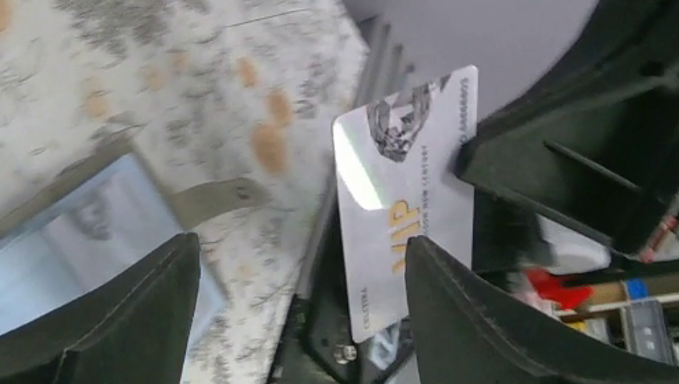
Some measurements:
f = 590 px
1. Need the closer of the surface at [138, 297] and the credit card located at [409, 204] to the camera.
It looks like the surface at [138, 297] is nearer.
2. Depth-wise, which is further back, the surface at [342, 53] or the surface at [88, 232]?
It's the surface at [342, 53].
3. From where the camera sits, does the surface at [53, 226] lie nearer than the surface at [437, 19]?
yes
